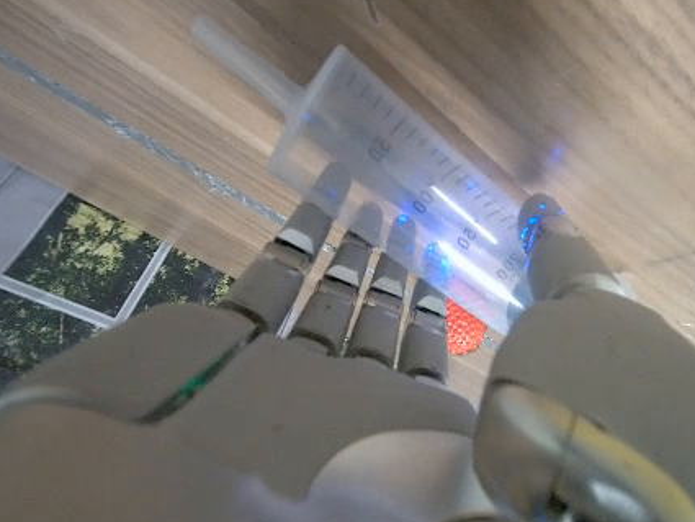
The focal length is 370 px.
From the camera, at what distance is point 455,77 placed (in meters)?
0.122

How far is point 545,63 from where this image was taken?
0.337 ft

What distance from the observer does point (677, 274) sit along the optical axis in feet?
0.468

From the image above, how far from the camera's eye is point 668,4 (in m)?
0.076

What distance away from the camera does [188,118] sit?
0.759 feet

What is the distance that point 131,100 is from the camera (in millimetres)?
244

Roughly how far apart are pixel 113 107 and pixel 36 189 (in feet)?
1.059

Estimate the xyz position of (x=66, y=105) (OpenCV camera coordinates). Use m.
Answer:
(-0.182, -0.095, 0.293)

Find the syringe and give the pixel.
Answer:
(381, 138)

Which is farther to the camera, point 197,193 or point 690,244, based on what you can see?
point 197,193

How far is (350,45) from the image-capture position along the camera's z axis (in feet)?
0.439

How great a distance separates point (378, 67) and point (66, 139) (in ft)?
1.045

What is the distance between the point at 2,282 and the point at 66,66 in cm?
33.5

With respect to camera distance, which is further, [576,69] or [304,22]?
[304,22]

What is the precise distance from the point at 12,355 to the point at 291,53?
0.476 m

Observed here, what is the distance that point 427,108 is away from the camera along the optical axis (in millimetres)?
140

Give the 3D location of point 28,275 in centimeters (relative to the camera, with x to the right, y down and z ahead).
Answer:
(-34.0, 1.7, 48.4)

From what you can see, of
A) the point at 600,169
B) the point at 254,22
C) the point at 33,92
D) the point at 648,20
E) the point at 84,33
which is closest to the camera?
the point at 648,20
